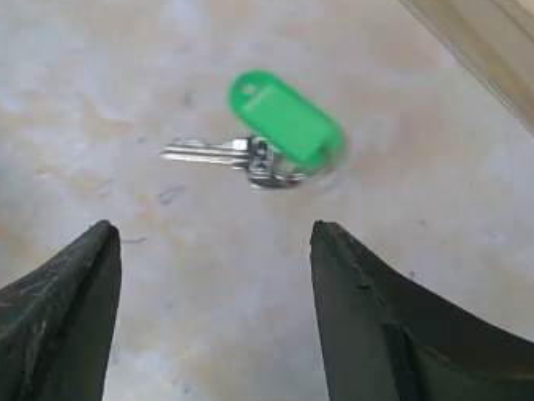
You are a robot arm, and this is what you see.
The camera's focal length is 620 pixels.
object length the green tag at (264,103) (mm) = 49
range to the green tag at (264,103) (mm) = 234
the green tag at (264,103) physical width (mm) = 21
